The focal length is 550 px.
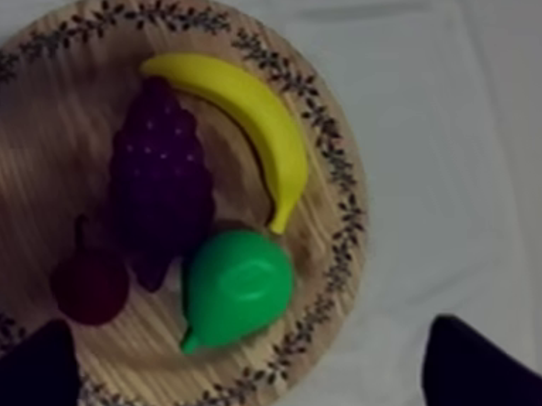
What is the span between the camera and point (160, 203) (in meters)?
0.31

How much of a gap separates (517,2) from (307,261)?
1.033ft

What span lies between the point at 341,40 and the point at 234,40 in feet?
0.32

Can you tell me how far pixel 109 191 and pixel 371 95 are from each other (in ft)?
0.73

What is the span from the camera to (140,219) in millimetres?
314

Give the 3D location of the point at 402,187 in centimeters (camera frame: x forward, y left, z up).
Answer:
(44.1, -10.7, 1.3)

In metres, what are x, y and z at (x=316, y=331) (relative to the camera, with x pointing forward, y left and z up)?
(0.391, -0.033, -0.093)

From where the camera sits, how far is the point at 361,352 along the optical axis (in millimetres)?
417

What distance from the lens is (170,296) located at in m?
0.35

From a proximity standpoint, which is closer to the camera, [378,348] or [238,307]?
[238,307]

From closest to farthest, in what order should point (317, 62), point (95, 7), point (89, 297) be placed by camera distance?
point (89, 297) → point (95, 7) → point (317, 62)

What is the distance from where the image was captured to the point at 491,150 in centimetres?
48.9

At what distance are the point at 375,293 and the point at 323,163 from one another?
112 millimetres

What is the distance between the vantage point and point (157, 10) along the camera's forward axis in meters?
0.35

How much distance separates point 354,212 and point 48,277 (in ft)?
0.73

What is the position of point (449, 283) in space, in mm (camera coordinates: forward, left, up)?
(457, -154, -70)

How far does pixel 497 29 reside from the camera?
0.48 m

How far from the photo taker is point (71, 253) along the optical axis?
325 mm

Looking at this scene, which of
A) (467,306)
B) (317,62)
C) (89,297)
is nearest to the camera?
(89,297)

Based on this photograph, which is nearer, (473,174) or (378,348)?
(378,348)

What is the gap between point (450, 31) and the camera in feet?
1.56

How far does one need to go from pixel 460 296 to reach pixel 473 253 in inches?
1.58

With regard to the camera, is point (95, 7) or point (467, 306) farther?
point (467, 306)
